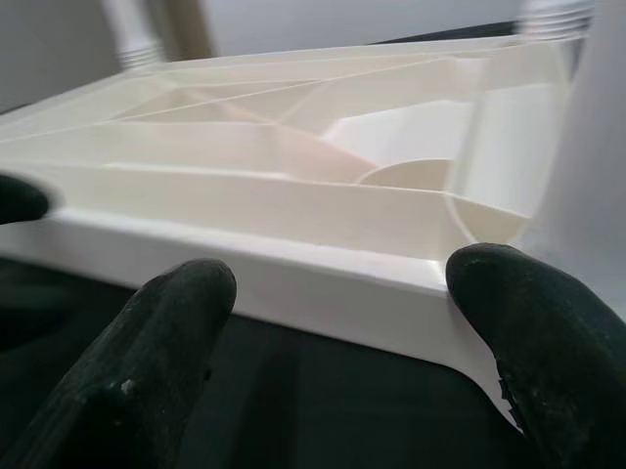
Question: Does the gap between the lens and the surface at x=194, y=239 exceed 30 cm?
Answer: No

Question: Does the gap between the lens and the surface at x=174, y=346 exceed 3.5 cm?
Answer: Yes

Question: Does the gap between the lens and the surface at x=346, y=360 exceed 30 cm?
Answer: No

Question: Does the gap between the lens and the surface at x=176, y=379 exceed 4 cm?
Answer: Yes

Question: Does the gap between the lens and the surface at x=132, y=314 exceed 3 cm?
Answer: Yes

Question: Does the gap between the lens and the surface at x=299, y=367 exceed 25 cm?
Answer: No

